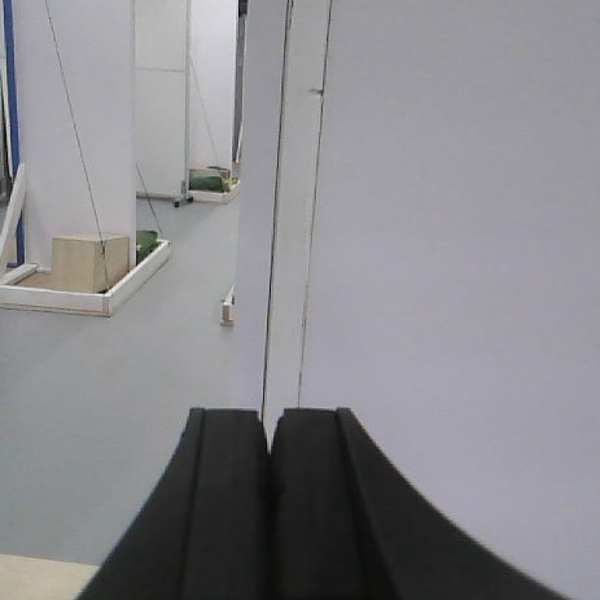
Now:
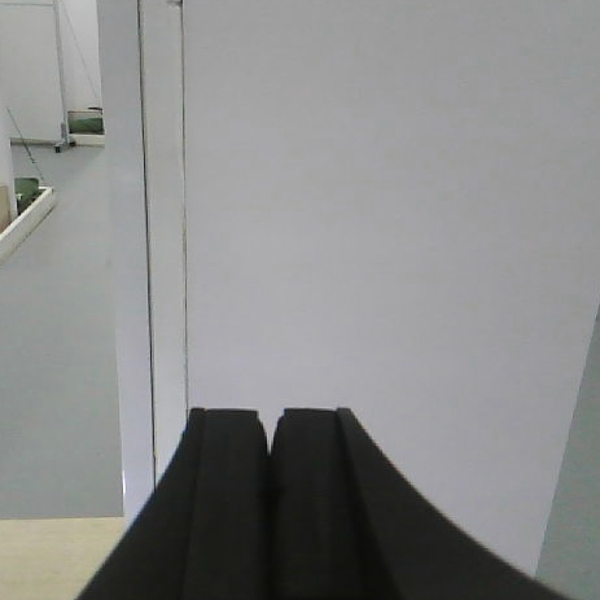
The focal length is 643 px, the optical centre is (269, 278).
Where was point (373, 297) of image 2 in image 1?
[497, 389]
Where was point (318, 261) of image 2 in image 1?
[439, 346]
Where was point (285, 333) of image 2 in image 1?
[399, 418]
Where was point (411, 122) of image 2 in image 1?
[549, 212]
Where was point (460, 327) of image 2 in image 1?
[593, 431]
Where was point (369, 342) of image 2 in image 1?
[489, 437]
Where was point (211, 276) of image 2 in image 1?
[328, 353]
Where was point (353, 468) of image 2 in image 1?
on the gripper
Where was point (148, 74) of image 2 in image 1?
[285, 156]
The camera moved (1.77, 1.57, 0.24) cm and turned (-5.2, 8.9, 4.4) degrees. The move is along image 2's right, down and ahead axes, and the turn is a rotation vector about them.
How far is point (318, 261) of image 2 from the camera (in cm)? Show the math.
Match in image 1: (439, 346)
Lens distortion: small
Without the rotation = (439, 346) rotated by (5.2, -8.9, -4.4) degrees = (337, 277)
Shift in x = 337 - 318 = 19 px
Pixels from centre = 337 - 269 = 68 px
Depth = (focal length · move right - pixels from centre · move ahead) / shift = (643 · 1.77 - 68 · 0.24) / 19 = (1138.11 - 16.32) / 19 = 1121.79 / 19 = 59.0 cm
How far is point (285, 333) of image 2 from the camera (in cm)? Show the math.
Match in image 1: (399, 418)
Lens distortion: small
Without the rotation = (399, 418) rotated by (5.2, -8.9, -4.4) degrees = (304, 349)
Shift in x = 304 - 285 = 19 px
Pixels from centre = 304 - 269 = 35 px
Depth = (focal length · move right - pixels from centre · move ahead) / shift = (643 · 1.77 - 35 · 0.24) / 19 = (1138.11 - 8.4) / 19 = 1129.71 / 19 = 59.5 cm
